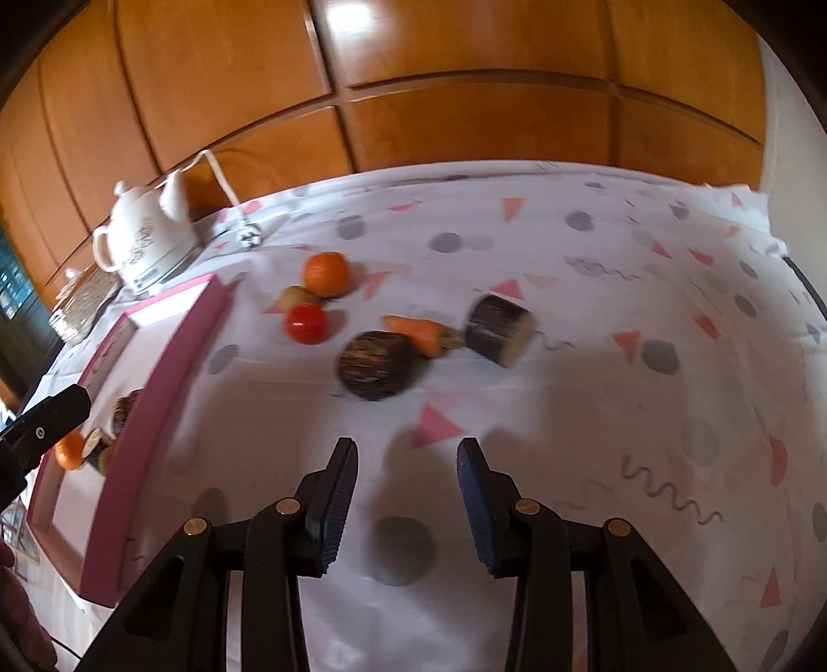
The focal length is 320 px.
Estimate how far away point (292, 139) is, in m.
0.370
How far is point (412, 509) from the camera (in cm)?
12.8
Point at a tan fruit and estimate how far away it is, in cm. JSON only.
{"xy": [296, 298], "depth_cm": 22.3}
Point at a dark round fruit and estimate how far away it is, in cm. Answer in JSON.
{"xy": [378, 365], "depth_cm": 16.2}
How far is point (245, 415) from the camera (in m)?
0.176
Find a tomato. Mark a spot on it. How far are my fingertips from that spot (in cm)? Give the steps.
Where the fingertips would meet: pixel (408, 448), depth: about 12.9 cm
Tomato: pixel (306, 323), depth: about 20.1 cm
Ahead = object depth - fingertip depth = 20.1 - 12.9 = 7.2 cm
Right of the fingertips: about -6.6 cm
Down from the fingertips: about -6.1 cm
Straight-line distance = sqrt(ahead^2 + right^2 + down^2) = sqrt(7.2^2 + (-6.6)^2 + (-6.1)^2) = 11.5 cm
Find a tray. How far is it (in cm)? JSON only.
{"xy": [155, 372], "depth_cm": 17.8}
